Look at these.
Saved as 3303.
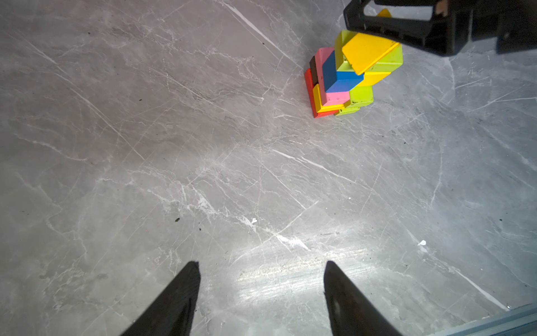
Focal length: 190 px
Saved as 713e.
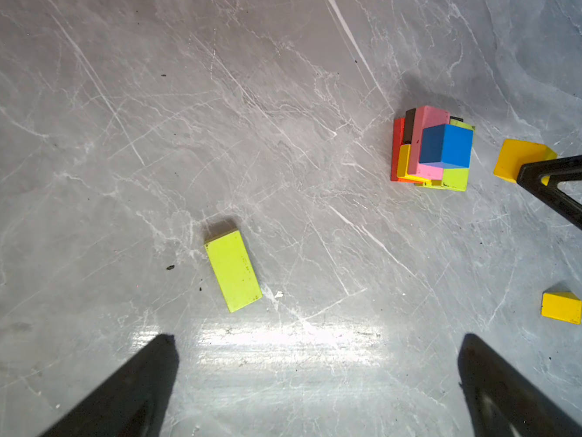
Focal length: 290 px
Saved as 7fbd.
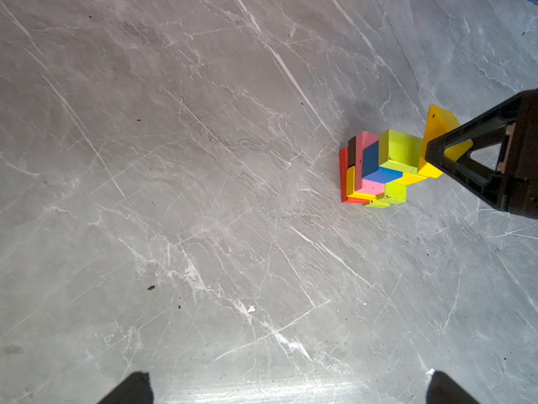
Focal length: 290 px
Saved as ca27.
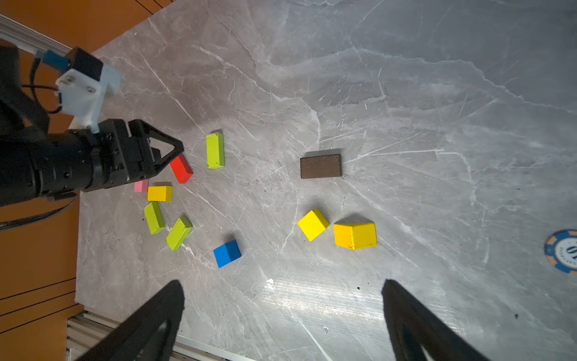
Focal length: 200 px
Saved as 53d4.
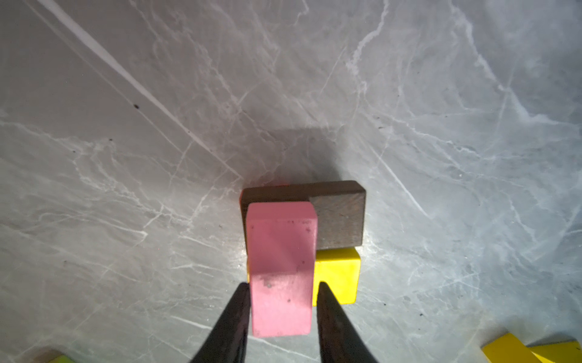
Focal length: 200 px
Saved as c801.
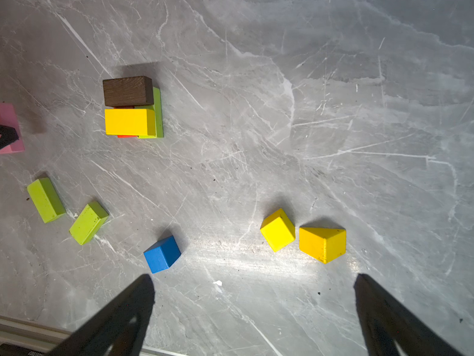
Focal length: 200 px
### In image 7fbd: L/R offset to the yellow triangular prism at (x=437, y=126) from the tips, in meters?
0.131 right

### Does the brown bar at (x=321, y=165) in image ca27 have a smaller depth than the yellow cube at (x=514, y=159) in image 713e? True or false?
false

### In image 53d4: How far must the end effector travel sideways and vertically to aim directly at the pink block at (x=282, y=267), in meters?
0.000 right, 0.017 up

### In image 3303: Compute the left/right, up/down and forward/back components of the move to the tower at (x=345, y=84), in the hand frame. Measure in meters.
0.092 right, 0.070 up, 0.152 forward

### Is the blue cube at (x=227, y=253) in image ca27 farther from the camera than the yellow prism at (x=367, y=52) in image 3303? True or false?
true

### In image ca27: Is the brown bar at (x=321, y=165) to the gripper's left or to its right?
right

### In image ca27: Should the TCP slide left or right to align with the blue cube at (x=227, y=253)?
left

